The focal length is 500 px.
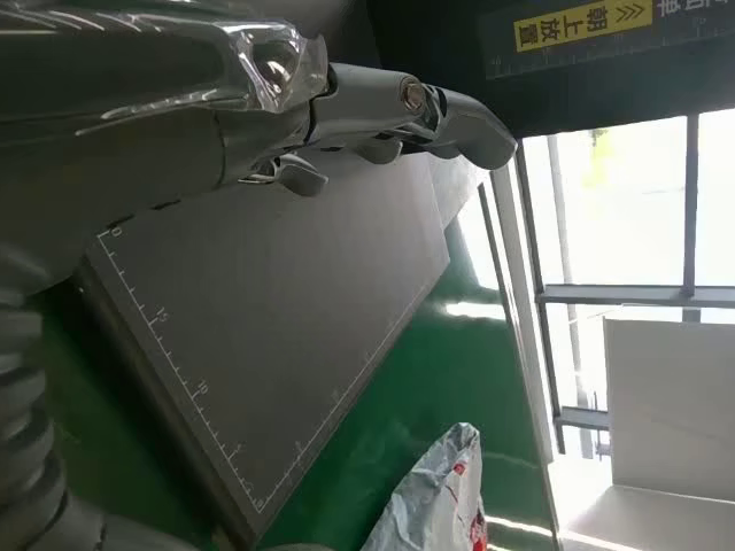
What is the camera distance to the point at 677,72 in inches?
13.06

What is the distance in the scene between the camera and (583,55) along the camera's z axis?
356 millimetres

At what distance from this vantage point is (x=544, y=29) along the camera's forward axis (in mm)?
362

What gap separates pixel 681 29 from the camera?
0.320m

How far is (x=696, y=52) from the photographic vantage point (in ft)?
1.053

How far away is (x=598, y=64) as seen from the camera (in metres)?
0.354

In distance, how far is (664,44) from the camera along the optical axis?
32.8 cm
